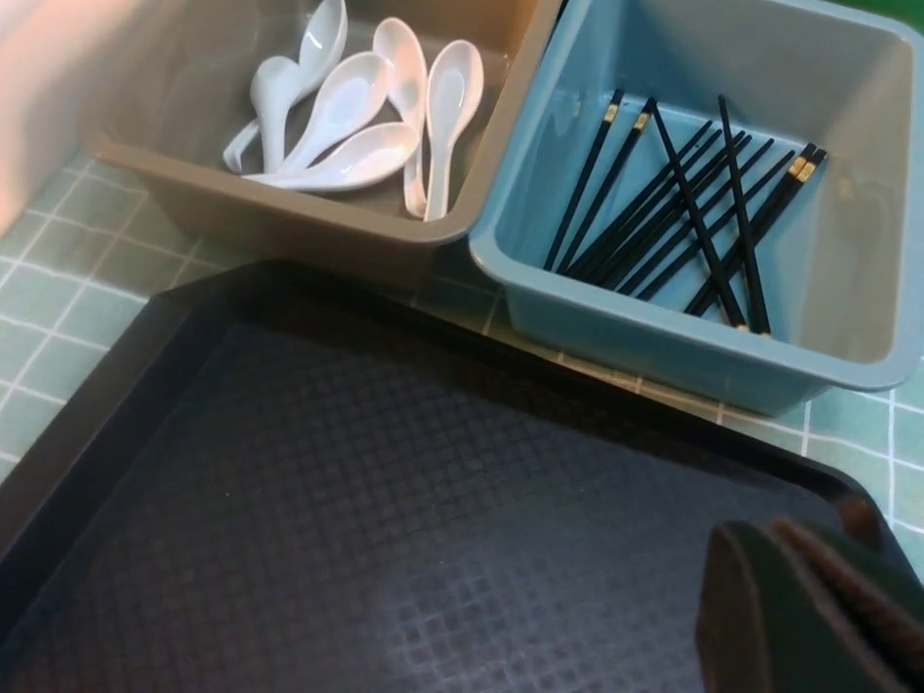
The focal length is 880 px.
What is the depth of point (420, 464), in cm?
48.1
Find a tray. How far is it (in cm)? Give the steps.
Location: (331, 502)
Edge pixels: (8, 478), (847, 478)
Span in the image = 847 - 8 = 839 px
Physical span ≈ 43.1 cm
Depth = focal length · physical span / span in the image = 880 · 43.1 / 839 = 45.2 cm
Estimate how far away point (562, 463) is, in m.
0.486
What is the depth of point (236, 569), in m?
0.444
